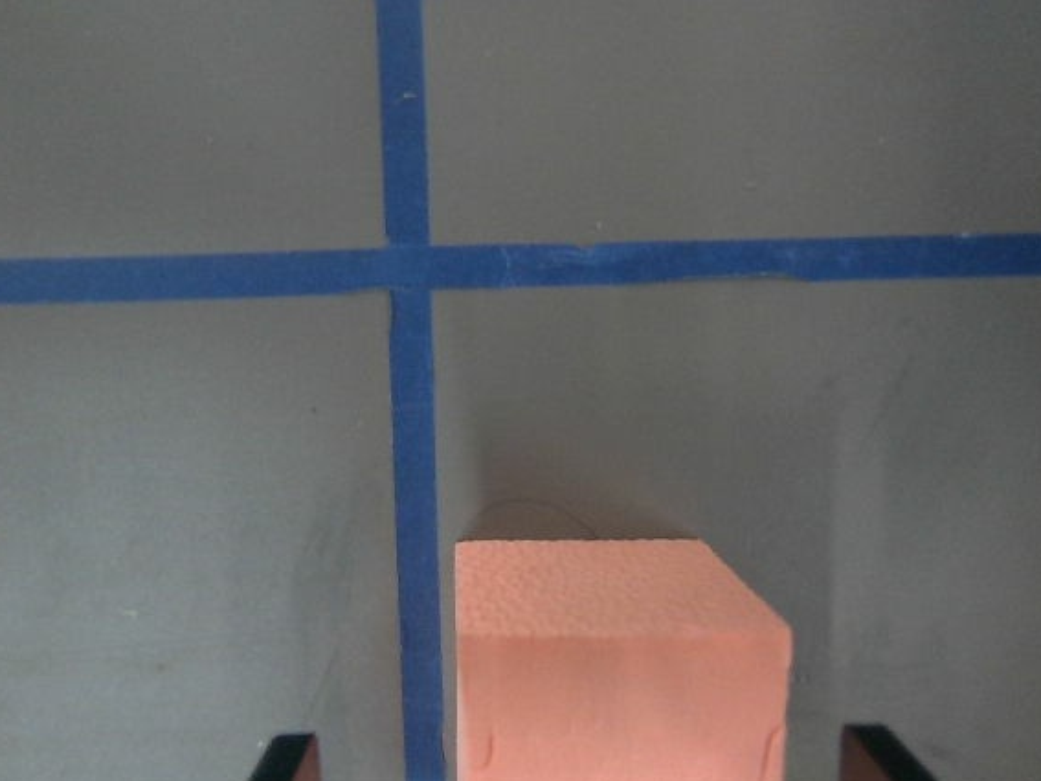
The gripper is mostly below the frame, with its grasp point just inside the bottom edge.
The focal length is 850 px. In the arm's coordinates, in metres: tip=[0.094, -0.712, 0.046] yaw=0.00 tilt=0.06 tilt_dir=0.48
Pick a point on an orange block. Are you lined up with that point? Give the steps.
Orange block: pixel (623, 667)
Going straight down, the gripper lands at: (574, 749)
Gap right in the picture ~ 0.007 m
Gap up in the picture ~ 0.020 m
Picture right, in the arm's axes = (cos(yaw), sin(yaw)) = (cos(0.00), sin(0.00)) = (1.000, 0.000)
Picture up, in the arm's axes = (-sin(yaw), cos(yaw)) = (0.000, 1.000)
Move = gap right * picture right + gap up * picture up = 0.007 * (1.000, 0.000) + 0.020 * (0.000, 1.000) = (0.007, 0.020) m
New position = tip + move = (0.094, -0.712) + (0.007, 0.020) = (0.101, -0.692) m
Length of the move = sqrt(0.007**2 + 0.020**2) = 0.021 m
Lined up (within 0.02 m)? 0.021 >= 0.02, so no
